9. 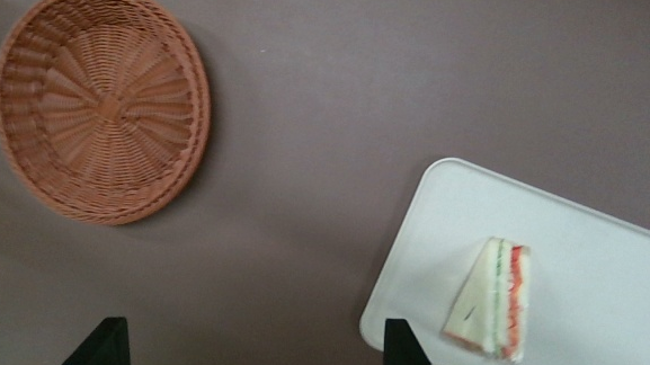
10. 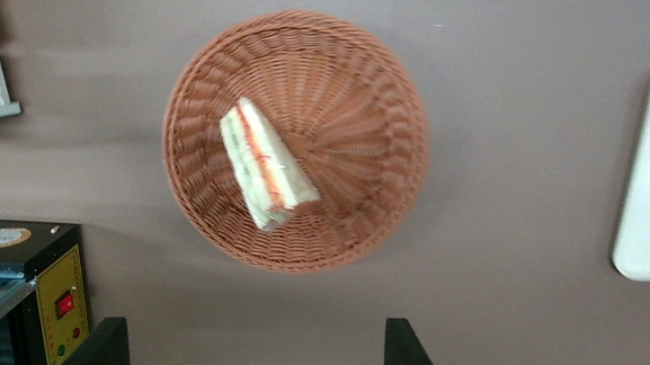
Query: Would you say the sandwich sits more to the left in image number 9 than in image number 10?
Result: no
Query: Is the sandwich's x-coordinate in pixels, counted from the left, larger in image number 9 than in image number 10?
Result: yes
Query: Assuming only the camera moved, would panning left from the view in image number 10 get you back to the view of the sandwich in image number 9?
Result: yes
